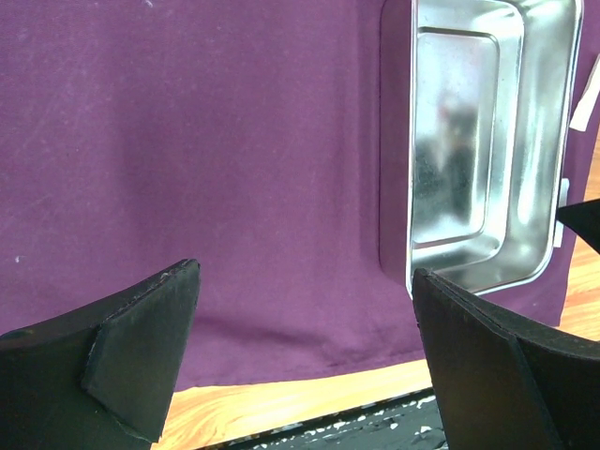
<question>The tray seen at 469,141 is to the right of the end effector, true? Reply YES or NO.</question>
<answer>YES</answer>
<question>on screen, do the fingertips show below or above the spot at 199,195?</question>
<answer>below</answer>
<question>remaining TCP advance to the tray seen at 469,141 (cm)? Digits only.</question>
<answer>18.0</answer>
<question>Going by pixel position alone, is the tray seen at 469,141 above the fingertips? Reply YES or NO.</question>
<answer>YES</answer>
